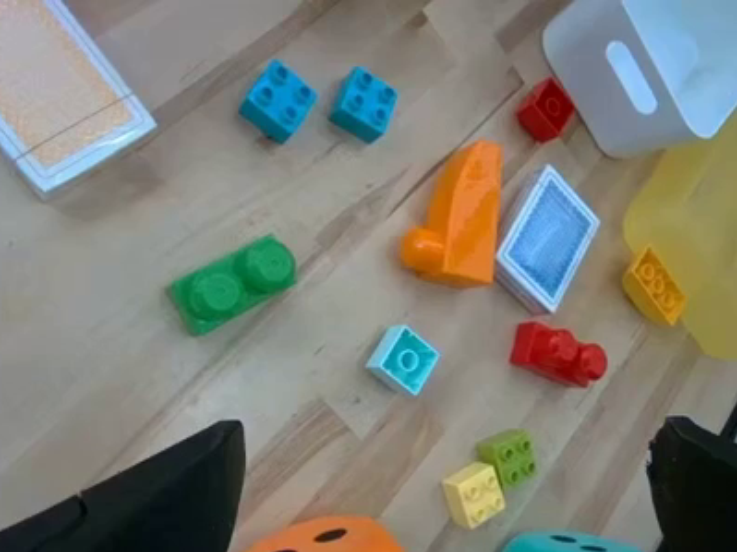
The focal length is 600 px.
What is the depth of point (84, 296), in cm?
30.3
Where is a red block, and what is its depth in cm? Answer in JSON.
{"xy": [553, 353], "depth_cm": 41.3}
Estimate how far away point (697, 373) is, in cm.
54.2
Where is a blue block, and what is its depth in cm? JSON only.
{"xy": [281, 98], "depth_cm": 33.8}
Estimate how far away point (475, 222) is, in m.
0.387
